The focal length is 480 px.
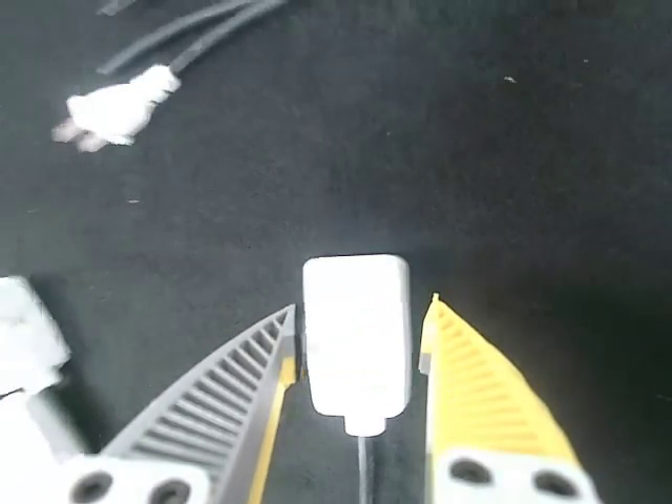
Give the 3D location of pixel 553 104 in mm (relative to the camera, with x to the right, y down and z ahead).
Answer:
(70, -43, 146)

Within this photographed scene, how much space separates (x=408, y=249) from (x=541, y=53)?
73 millimetres

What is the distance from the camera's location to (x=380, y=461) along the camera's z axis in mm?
164

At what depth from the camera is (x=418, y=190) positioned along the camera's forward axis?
16.1cm

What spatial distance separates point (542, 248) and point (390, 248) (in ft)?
0.156

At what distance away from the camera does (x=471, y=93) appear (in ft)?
0.510

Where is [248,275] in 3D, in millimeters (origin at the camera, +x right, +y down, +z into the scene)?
(-30, 12, 187)

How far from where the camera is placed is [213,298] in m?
0.193

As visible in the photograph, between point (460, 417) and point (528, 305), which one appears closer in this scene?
point (460, 417)

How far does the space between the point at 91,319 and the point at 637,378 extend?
211 mm

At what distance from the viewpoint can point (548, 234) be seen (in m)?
0.146

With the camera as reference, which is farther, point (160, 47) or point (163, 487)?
point (160, 47)

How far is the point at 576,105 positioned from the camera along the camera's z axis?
144 millimetres

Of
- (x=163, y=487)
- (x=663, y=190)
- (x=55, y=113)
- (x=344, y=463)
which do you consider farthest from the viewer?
(x=55, y=113)

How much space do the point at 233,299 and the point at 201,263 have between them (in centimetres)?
2.1

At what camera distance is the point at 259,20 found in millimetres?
187

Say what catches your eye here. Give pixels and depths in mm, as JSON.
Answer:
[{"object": "white socket", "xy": [356, 331], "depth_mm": 124}]

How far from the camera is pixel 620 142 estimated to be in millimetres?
139
